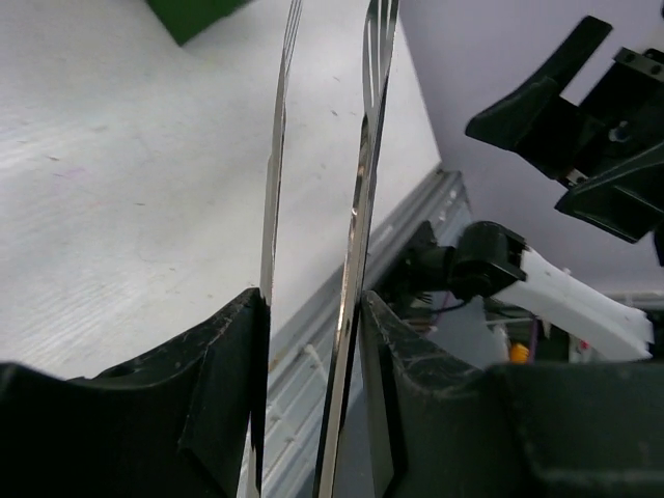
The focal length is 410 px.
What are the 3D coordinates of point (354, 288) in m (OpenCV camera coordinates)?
(0.009, 0.011, 0.129)

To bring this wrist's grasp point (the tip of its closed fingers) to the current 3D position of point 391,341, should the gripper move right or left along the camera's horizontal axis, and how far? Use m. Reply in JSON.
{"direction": "right", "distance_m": 0.021}

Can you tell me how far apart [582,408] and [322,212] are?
417 mm

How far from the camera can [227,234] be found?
341 mm

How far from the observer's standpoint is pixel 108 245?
0.865 ft

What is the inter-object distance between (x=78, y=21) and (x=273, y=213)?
0.199 meters

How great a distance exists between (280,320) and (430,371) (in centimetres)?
31.6

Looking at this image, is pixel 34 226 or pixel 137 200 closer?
pixel 34 226

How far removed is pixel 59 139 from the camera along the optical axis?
24.6cm

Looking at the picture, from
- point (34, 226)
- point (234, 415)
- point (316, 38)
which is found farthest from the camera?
point (316, 38)

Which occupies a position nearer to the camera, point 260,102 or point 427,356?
point 427,356

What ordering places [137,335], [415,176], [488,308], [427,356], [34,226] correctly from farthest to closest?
[488,308]
[415,176]
[137,335]
[34,226]
[427,356]

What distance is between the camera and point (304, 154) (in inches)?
16.85

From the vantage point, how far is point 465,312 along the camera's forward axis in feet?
2.458

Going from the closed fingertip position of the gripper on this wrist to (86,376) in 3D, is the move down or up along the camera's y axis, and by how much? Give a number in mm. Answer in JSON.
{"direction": "down", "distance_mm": 59}

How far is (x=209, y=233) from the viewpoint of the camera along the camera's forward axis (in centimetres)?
32.7

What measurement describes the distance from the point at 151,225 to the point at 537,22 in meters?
0.637

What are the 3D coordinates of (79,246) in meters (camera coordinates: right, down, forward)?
(-0.152, -0.004, 0.250)

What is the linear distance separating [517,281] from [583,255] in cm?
37.9

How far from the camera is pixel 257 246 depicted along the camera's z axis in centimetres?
36.6

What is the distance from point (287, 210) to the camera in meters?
0.402

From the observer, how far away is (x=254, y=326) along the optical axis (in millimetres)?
144

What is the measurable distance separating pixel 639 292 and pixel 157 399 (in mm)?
904

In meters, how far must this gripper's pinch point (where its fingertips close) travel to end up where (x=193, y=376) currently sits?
0.072

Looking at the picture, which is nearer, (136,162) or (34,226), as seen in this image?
(34,226)

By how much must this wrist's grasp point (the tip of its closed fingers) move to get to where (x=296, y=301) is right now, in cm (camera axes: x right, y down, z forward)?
(-2.2, 3.1, 25.1)

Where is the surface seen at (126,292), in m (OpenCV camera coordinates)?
(-0.132, 0.026, 0.270)
